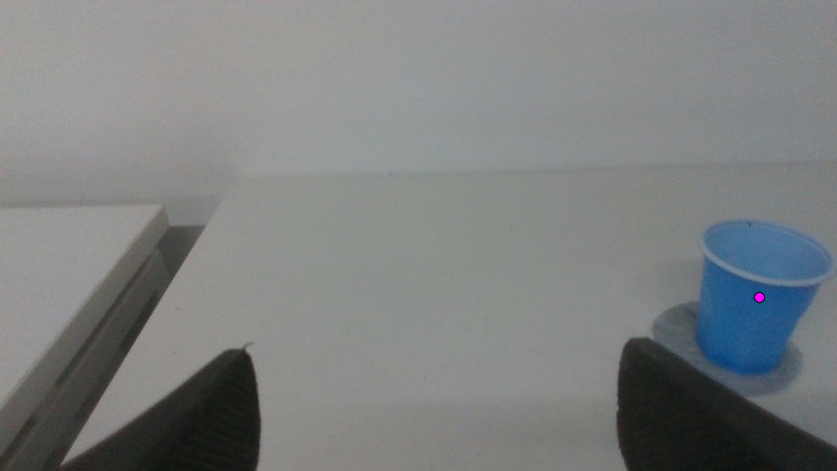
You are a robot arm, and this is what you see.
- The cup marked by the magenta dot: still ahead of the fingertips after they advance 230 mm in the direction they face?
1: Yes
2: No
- 2
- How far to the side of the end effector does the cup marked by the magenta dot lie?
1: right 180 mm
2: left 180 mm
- 1
